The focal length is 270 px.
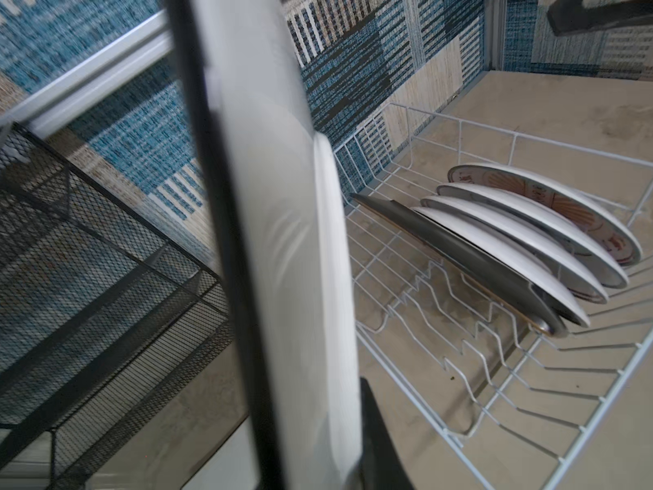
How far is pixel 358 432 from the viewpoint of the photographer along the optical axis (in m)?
0.063

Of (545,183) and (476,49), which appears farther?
(476,49)

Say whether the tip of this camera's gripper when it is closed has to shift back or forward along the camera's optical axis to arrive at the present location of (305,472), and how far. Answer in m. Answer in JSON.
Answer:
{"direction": "back", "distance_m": 0.045}

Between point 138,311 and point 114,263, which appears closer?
point 114,263

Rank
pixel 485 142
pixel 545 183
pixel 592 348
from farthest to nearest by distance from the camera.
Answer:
pixel 485 142 > pixel 592 348 > pixel 545 183

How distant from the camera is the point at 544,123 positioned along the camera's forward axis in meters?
0.488

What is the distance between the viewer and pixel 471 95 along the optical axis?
24.27 inches

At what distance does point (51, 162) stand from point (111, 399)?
0.368 metres

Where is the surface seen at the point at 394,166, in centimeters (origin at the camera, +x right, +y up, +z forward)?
(15.0, 16.4, 59.8)

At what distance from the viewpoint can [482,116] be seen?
22.18 inches

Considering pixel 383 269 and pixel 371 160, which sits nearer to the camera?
pixel 383 269

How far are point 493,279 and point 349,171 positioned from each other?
0.441 metres

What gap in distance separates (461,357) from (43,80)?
1.808 feet

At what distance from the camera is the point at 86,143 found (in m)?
0.336

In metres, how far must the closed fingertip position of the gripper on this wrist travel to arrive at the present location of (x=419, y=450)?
0.293

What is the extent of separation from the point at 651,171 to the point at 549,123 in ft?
0.560

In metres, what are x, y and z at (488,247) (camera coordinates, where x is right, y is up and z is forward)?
(0.132, -0.002, 0.218)

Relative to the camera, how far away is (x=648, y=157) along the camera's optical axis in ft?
1.241

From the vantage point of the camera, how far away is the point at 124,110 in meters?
0.342

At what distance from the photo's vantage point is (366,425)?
7.2 cm

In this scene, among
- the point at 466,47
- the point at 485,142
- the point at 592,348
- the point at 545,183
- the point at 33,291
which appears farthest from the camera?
the point at 466,47

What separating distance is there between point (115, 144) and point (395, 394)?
1.513 ft

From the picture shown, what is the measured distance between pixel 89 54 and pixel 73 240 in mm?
213

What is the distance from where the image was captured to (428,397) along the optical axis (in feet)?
1.098

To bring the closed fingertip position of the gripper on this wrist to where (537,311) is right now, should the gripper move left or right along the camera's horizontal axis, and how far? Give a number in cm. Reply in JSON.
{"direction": "right", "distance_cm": 12.4}

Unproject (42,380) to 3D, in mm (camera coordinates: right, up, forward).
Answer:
(-408, -183, 417)

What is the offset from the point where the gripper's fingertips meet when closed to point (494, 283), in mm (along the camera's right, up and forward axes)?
(106, 25, 78)
